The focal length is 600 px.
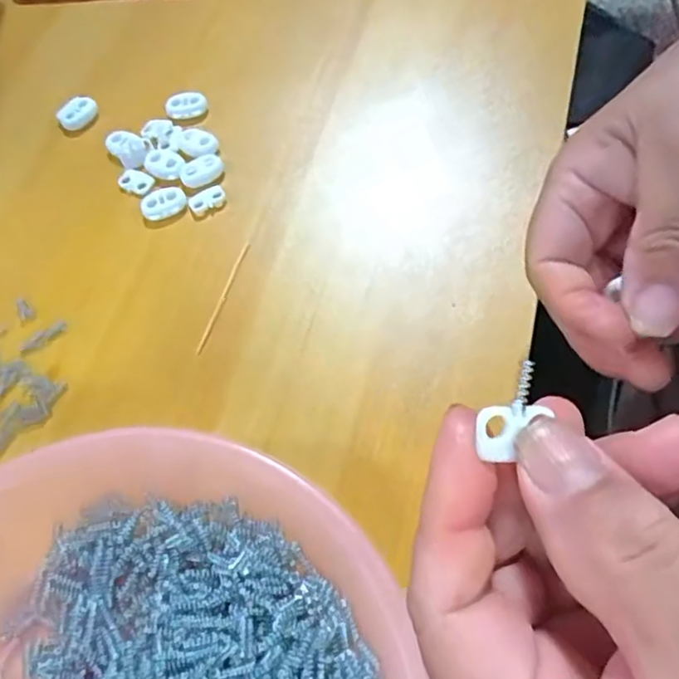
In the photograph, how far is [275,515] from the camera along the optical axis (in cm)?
20.0

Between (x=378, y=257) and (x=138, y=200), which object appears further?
(x=138, y=200)

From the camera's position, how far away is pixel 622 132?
0.196 meters

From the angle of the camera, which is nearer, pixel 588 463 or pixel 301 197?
pixel 588 463

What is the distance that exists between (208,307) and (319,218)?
0.226 feet

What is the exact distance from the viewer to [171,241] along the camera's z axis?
0.292 meters

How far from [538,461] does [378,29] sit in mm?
299

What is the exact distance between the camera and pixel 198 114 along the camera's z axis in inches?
12.87

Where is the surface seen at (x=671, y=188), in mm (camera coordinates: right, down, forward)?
(102, -46, 185)

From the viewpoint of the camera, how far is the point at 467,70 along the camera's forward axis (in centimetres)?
32.9

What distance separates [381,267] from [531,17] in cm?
18.6

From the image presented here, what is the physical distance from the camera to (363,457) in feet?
0.754

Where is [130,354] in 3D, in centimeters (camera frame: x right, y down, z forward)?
(-9.3, 0.6, 26.8)

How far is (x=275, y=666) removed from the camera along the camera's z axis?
187mm

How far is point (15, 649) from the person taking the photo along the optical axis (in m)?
0.211

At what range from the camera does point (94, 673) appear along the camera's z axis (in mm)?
202

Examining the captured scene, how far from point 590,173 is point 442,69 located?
159 mm

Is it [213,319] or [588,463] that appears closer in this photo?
[588,463]

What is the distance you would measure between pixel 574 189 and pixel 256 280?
14.2cm

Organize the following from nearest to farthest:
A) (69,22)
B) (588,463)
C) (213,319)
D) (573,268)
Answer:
1. (588,463)
2. (573,268)
3. (213,319)
4. (69,22)

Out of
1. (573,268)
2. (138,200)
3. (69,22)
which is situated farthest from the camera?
(69,22)

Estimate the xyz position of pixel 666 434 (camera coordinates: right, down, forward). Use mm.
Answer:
(68, 20, 125)

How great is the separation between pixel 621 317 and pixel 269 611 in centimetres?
14.7
